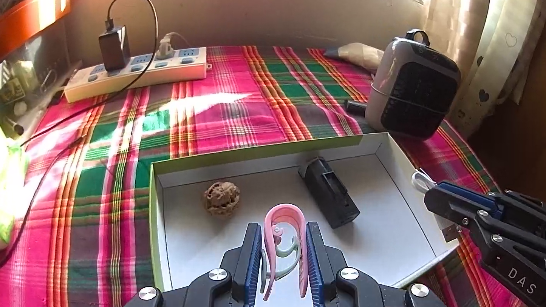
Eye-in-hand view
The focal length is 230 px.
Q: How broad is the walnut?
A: 2.9 cm
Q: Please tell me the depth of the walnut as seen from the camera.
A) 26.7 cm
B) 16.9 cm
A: B
